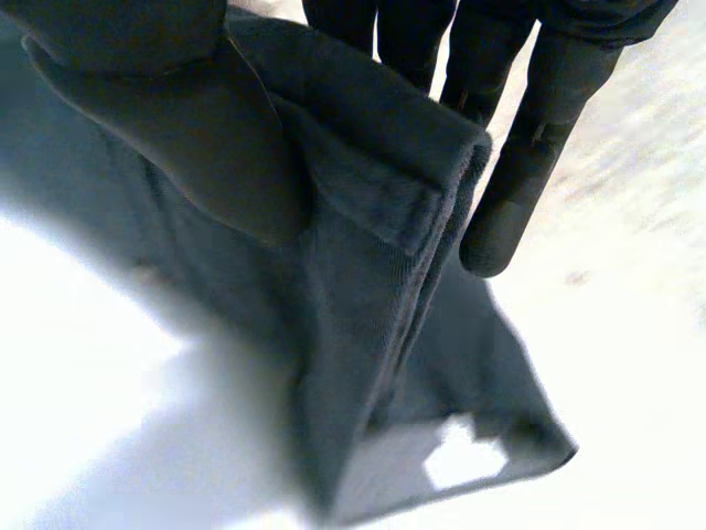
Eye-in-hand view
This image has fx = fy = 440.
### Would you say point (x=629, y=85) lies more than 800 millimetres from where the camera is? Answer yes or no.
no

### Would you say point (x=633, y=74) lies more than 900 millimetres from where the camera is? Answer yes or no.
no

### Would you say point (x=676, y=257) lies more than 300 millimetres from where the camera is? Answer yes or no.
yes

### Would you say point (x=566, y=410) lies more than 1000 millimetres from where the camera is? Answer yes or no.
no

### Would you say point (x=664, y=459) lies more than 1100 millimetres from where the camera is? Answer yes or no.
no

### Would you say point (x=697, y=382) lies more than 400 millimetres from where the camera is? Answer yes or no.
yes

